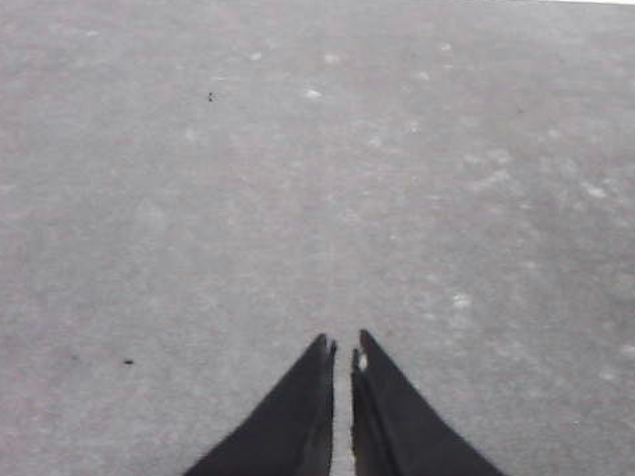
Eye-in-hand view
| farthest of pixel (x=149, y=463) and pixel (x=0, y=29) | pixel (x=0, y=29) |
| closer to camera (pixel (x=471, y=468) vs pixel (x=63, y=160)) | pixel (x=471, y=468) |
| range pixel (x=63, y=160) to pixel (x=461, y=31) (m) | 0.41 |
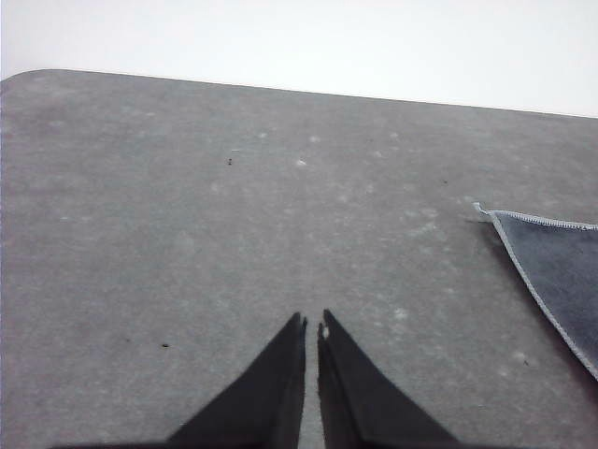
| farthest of pixel (x=444, y=411) and pixel (x=380, y=149) | pixel (x=380, y=149) |
| closer to camera (pixel (x=258, y=49) vs pixel (x=181, y=228)) | pixel (x=181, y=228) |
| range pixel (x=444, y=411) to pixel (x=258, y=49) (m) | 0.60 |
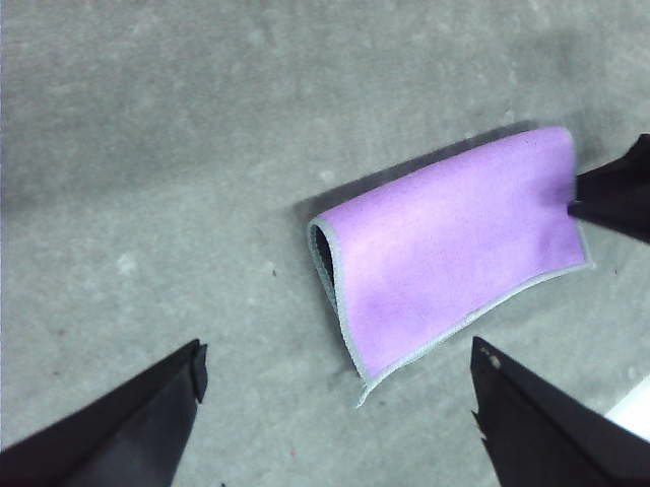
| farthest of pixel (x=555, y=416) and pixel (x=416, y=393) | pixel (x=416, y=393) |
| closer to camera (pixel (x=22, y=184) vs pixel (x=539, y=342)) | pixel (x=22, y=184) |
| range pixel (x=153, y=210) to pixel (x=91, y=115) (m) | 0.05 |
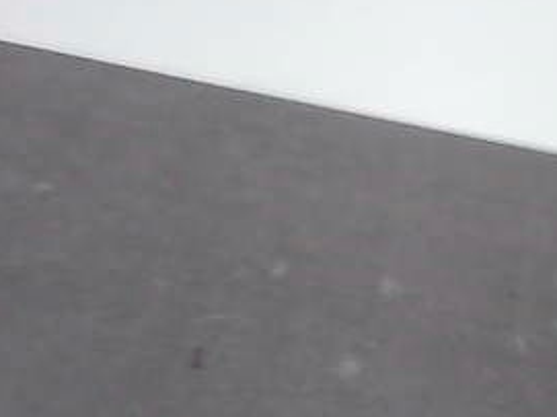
| farthest of pixel (x=555, y=354) and pixel (x=54, y=56) | pixel (x=54, y=56) |
| closer to camera (pixel (x=72, y=253) vs pixel (x=553, y=220)) | pixel (x=72, y=253) |
| range pixel (x=138, y=311) to pixel (x=72, y=253) (m) | 0.06 |
